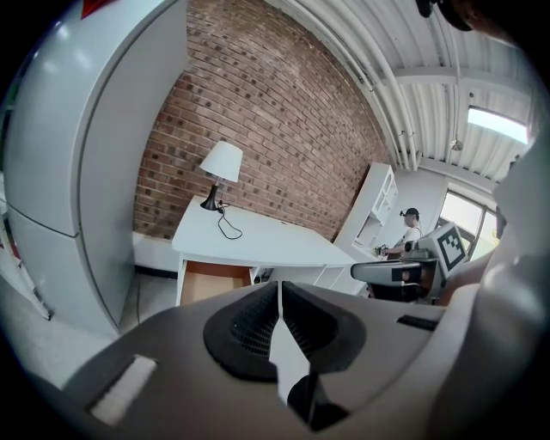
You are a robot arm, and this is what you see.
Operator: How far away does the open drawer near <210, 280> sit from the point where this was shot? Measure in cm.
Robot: I'd say 53.5cm.
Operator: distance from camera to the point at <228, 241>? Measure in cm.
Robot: Depth: 48.6cm.
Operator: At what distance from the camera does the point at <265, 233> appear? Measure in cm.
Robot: 74.6cm, roughly.
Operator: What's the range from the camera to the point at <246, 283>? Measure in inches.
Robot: 22.8in, roughly.
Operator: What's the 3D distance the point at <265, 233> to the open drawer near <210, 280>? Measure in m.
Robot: Roughly 0.381m in a straight line.
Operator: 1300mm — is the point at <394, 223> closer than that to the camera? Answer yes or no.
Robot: No.
